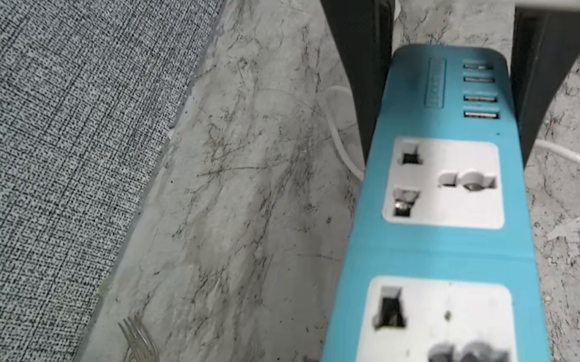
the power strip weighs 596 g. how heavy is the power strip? it weighs 596 g.
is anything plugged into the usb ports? no, the usb ports are all empty.
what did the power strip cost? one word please unknown
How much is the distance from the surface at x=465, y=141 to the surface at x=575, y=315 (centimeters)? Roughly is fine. 24 cm
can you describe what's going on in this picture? a blue power strip with white socket panels and a row of usb ports sits between two dark gripper fingers, over a grey marble-look surface. there's a grey woven-looking material along the left, and the tip of a fork shows near the bottom. a white cable runs behind the gripper.
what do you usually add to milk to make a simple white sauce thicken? a butter and flour roux
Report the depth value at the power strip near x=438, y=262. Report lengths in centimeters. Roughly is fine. 9 cm
